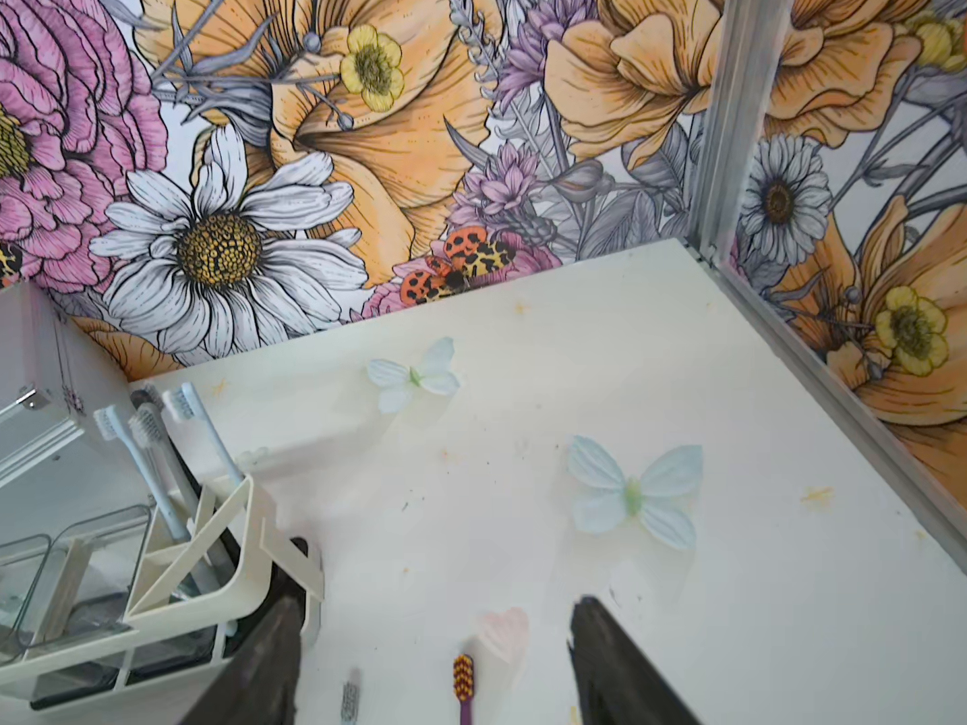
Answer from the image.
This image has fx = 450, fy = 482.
In gripper terms, how much left/right and up/down until the tool tip points at the purple brush located at 464,695? I need it in inches. Round it. Answer: right: 1in, then down: 9in
Please estimate how far the purple brush located at 464,695 lies ahead of the gripper tips along its pointing axis. I need it in inches. Round it. Answer: 4in
